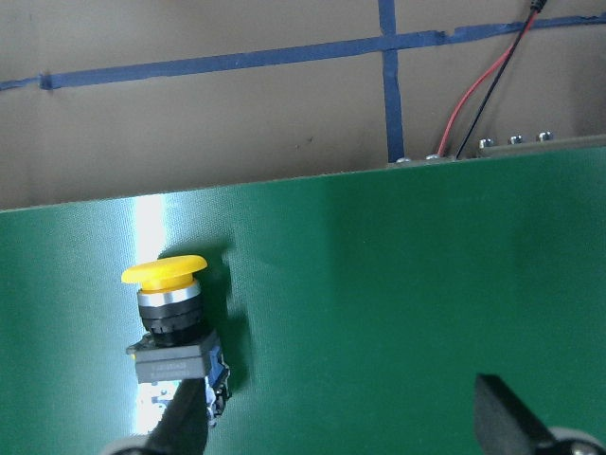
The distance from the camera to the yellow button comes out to 21.4 cm.
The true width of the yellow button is 1.7 cm.
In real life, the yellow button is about 3.9 cm long.
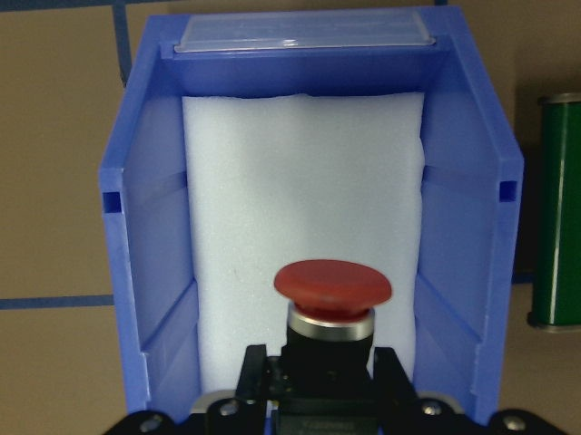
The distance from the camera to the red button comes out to 13.7 cm.
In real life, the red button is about 4.1 cm long.
